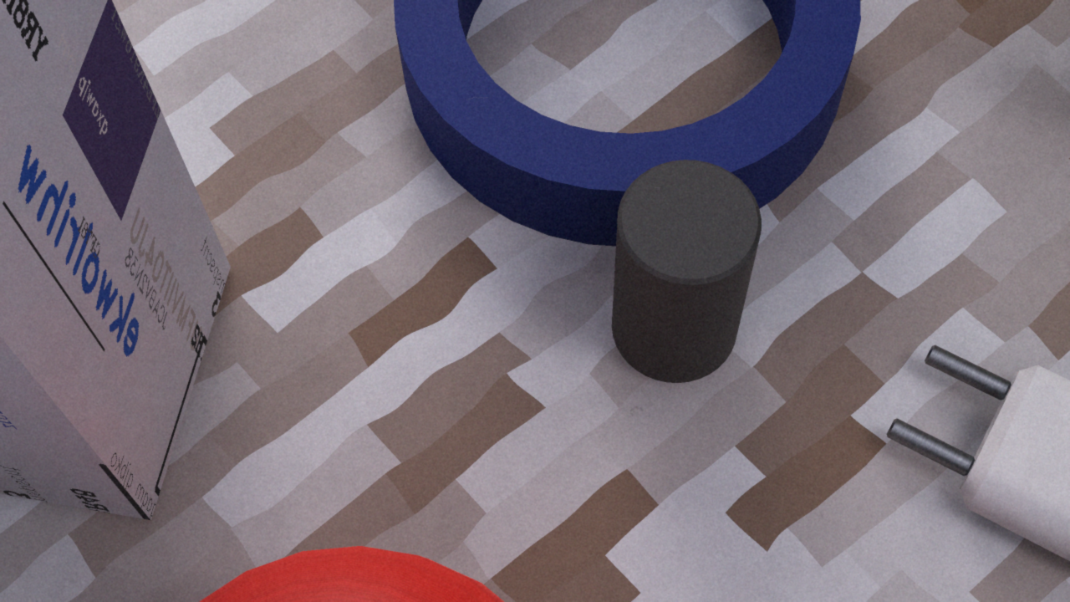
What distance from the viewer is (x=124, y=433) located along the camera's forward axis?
277mm

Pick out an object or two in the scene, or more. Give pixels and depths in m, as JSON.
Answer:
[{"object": "plug", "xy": [1011, 451], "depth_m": 0.286}]

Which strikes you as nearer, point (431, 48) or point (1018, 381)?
point (1018, 381)

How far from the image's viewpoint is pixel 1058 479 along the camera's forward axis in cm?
28.3

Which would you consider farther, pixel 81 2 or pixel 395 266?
pixel 395 266

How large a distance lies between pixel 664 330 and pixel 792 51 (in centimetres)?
7.5

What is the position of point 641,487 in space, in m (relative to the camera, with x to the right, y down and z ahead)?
(0.022, 0.038, 0.300)

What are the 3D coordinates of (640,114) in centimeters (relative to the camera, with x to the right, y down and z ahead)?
(2.5, -4.4, 34.1)

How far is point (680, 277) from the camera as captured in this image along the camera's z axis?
269 mm

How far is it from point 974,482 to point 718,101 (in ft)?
0.357

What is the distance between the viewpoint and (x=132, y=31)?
35.6 cm

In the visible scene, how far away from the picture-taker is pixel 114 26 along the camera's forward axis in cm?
24.4

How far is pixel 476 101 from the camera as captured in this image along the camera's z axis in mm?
315

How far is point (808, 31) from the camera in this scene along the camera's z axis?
1.055 ft

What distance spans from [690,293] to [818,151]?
8.0 cm

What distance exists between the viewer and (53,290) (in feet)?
0.774

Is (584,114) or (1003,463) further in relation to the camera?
(584,114)

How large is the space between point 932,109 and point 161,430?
188mm
